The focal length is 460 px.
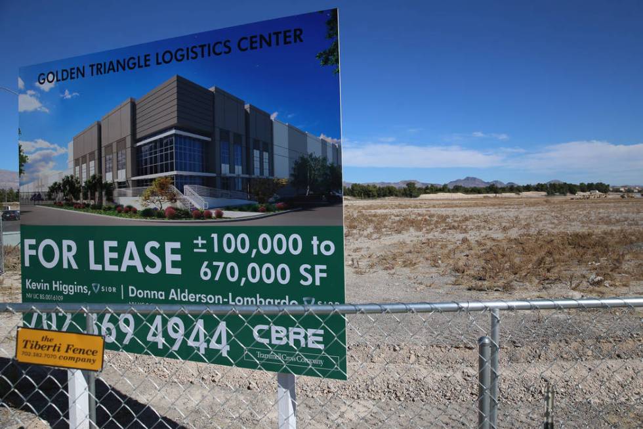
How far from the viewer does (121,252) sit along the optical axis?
3.42 metres

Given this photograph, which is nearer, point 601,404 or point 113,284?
point 113,284

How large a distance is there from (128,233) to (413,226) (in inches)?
1123

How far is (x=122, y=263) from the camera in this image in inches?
135

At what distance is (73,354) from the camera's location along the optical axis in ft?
7.05

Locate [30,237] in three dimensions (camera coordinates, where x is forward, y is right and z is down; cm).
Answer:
(380, -239, 19)

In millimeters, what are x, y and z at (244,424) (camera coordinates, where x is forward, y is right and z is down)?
(4355, -727, 1972)

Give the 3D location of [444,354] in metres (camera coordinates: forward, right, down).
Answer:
(6.15, 1.64, 1.86)

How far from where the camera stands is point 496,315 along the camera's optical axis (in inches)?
84.1

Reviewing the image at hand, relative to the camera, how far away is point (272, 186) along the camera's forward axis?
306cm

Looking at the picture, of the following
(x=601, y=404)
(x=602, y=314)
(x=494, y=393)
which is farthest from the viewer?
(x=602, y=314)

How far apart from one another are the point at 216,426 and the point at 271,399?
805mm

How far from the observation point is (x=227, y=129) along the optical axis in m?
3.18

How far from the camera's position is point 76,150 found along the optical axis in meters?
3.78

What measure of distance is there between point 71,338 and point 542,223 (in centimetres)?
3761

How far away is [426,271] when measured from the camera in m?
13.8

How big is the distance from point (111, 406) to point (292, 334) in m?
2.99

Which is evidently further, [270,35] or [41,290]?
[41,290]

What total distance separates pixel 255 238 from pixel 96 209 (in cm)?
151

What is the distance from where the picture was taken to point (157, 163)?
3.46m

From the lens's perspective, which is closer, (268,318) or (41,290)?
(268,318)

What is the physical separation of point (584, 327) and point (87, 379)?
7.08 m

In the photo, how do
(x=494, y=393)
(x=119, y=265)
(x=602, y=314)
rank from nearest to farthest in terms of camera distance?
(x=494, y=393) → (x=119, y=265) → (x=602, y=314)
